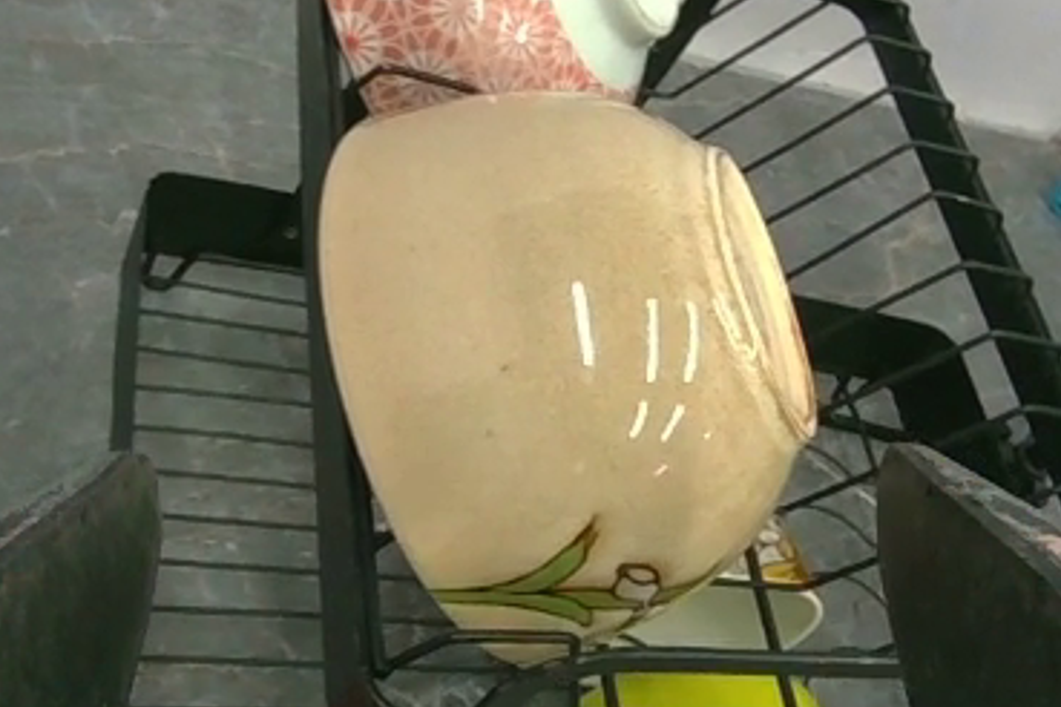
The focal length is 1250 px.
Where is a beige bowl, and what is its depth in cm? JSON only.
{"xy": [565, 334], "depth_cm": 20.4}
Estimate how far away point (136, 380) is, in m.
0.49
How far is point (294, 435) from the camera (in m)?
0.51
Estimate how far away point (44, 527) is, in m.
0.11
